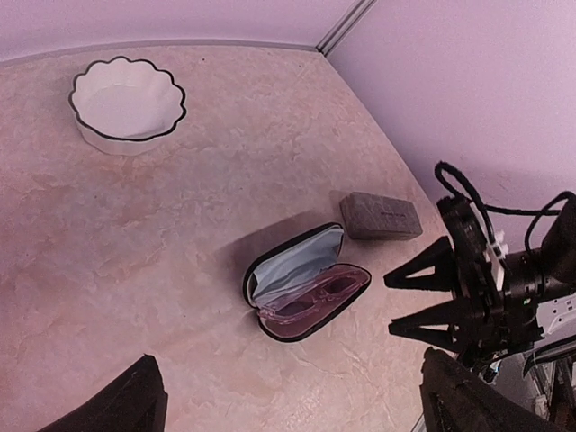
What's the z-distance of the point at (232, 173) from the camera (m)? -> ~0.40 metres.
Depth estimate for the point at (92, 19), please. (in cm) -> ~34 centimetres.
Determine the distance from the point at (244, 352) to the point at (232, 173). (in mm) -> ~219 millimetres.
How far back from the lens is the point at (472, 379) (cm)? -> ~7 centimetres.
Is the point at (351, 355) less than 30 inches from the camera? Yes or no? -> Yes.
